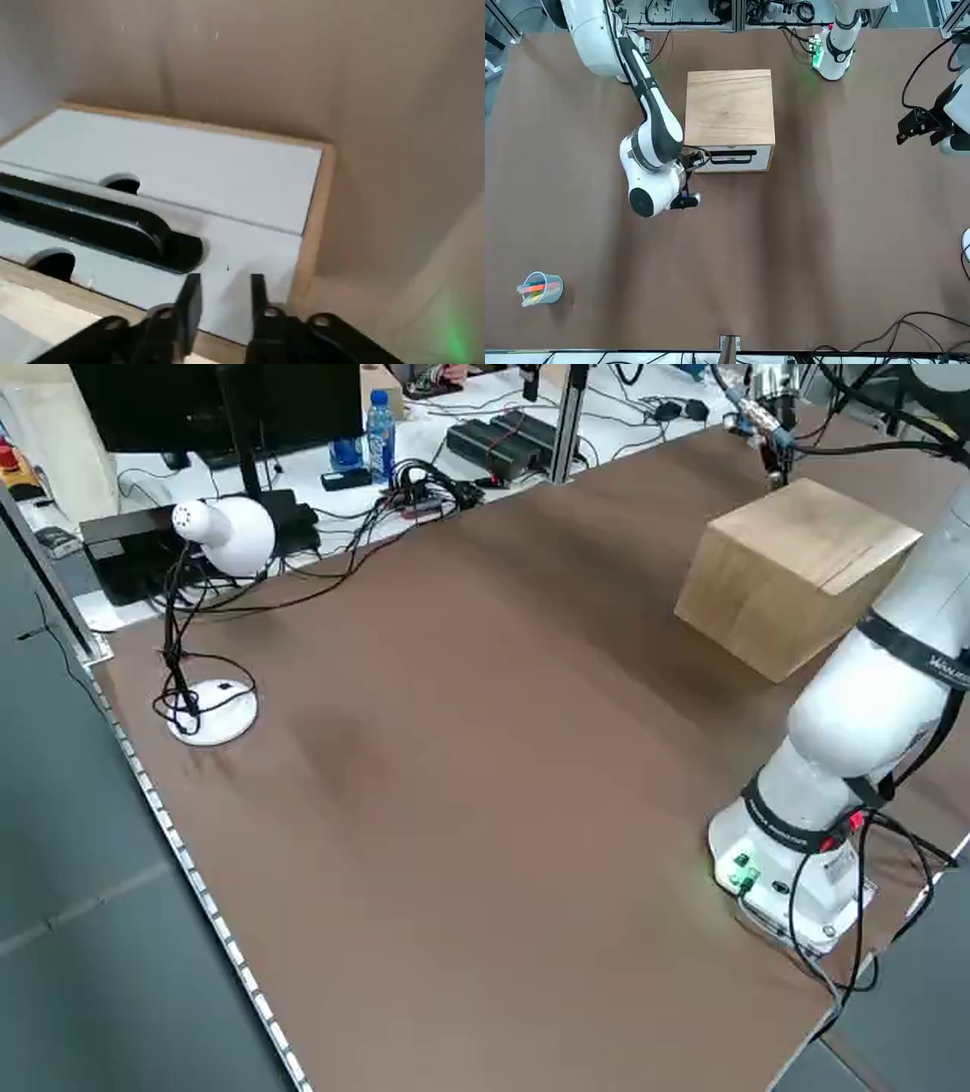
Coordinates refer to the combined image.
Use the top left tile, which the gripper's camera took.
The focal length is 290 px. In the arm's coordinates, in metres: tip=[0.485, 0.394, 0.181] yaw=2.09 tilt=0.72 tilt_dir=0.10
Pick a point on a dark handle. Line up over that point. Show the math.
Dark handle: pixel (91, 225)
Where the gripper would land: (297, 116)
Gap right in the picture ≈ -0.115 m
Gap up in the picture ≈ -0.020 m
Picture right, in the arm's axes = (cos(yaw), sin(yaw)) = (cos(2.09), sin(2.09)) = (-0.496, 0.868)
Picture up, in the arm's axes = (-sin(yaw), cos(yaw)) = (-0.868, -0.496)
Move = gap right × picture right + gap up × picture up = -0.115 × (-0.496, 0.868) + (-0.020) × (-0.868, -0.496) = (0.074, -0.090) m
Target = tip + move = (0.485, 0.394) + (0.074, -0.090) = (0.559, 0.304) m
Length of the move = √(0.074² + (-0.090)²) = 0.117 m
Lined up already (within 0.02 m)? 0.117 ≥ 0.02, so no
